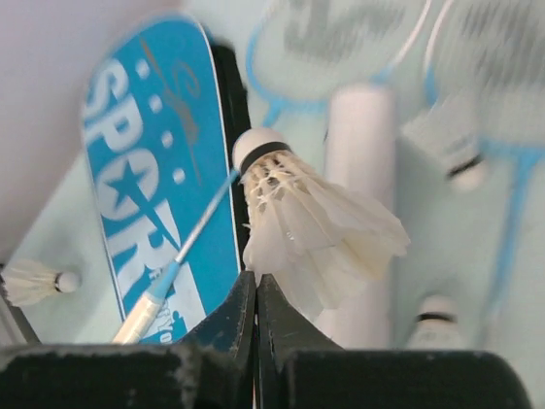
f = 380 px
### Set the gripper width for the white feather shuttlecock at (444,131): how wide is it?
About 4.8 centimetres.

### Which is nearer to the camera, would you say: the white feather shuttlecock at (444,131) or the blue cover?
The white feather shuttlecock.

